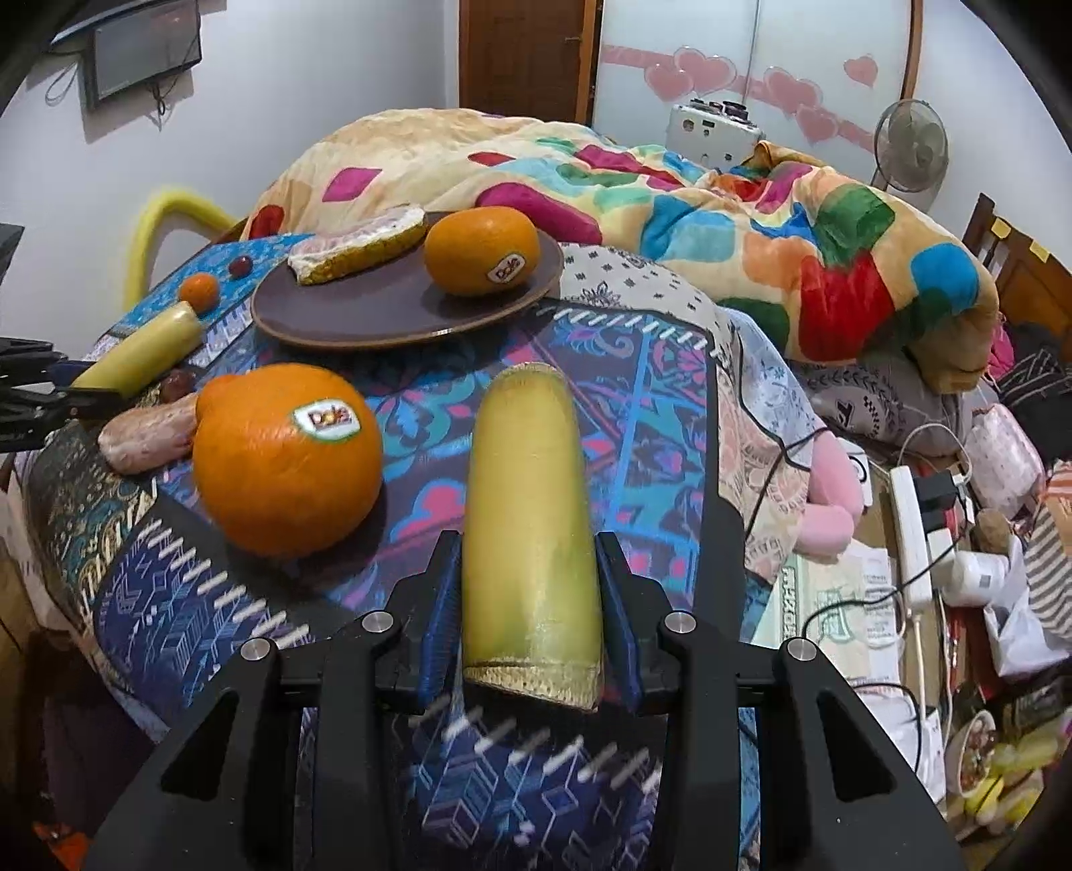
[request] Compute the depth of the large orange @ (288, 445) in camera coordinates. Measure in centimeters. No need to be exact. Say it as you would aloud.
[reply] Ten centimetres
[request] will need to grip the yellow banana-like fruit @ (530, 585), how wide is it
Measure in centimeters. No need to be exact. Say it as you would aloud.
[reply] Three centimetres
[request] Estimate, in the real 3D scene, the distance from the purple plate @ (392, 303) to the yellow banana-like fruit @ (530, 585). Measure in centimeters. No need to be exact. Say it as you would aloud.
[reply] Nineteen centimetres
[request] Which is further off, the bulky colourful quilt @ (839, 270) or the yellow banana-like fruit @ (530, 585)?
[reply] The bulky colourful quilt
